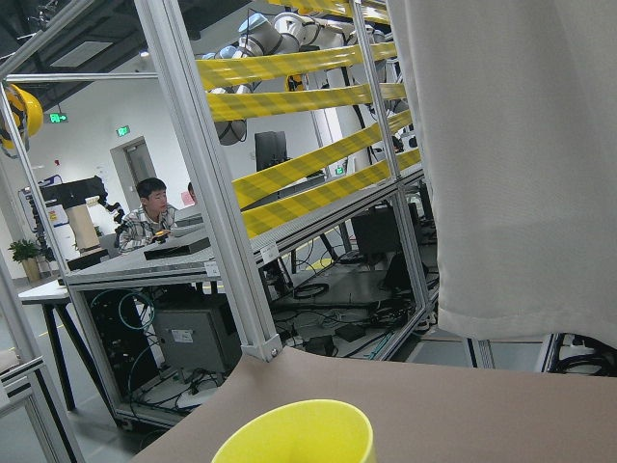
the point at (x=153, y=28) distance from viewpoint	43.8 cm
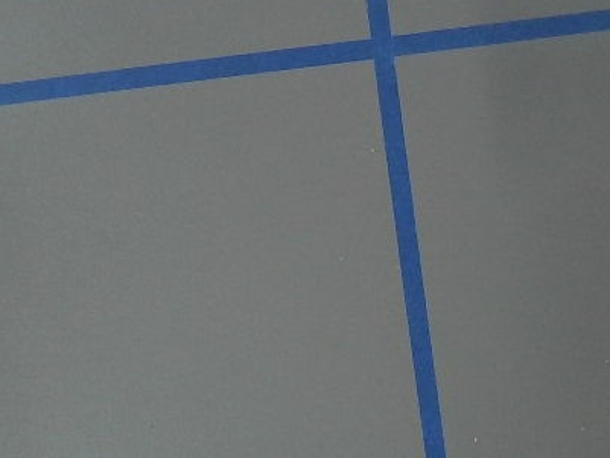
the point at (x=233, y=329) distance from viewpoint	34.5 cm
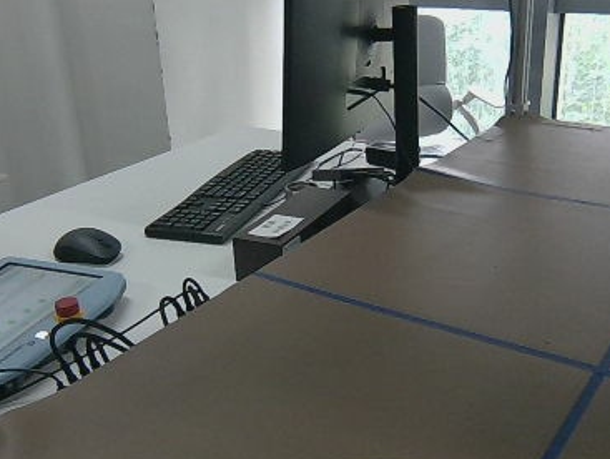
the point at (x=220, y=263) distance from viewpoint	106.5 cm
